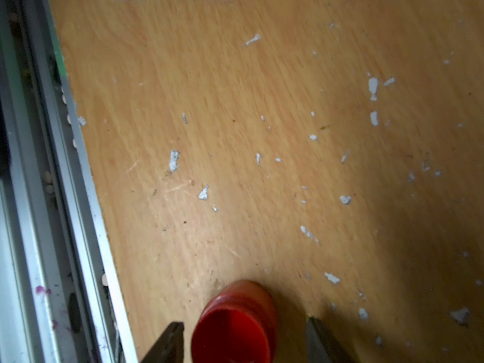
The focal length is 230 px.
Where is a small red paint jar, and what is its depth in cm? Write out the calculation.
Pixel: (247, 307)
Endpoints: (195, 327), (274, 349)
Apparent span = √((274 − 195)² + (349 − 327)²) = 82 px
Physical span ≈ 3.1 cm
Distance = focal length × physical span ÷ apparent span = 230 × 3.1 ÷ 82 = 8.7 cm
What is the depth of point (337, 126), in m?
0.12
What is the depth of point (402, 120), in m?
0.11
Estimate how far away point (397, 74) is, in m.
0.11
